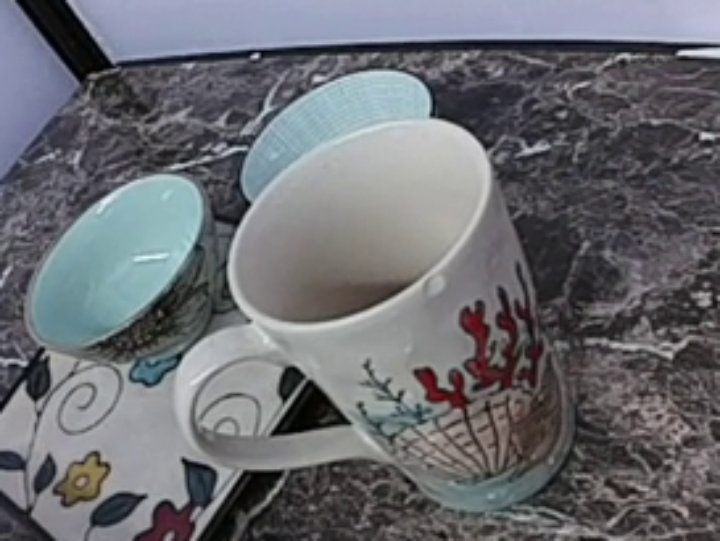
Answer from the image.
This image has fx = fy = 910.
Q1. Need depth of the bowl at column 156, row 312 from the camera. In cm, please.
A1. 42.5 cm

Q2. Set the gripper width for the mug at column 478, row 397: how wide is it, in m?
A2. 0.110 m

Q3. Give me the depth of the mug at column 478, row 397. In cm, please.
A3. 30.0 cm

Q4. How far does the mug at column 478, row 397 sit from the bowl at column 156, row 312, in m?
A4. 0.195 m

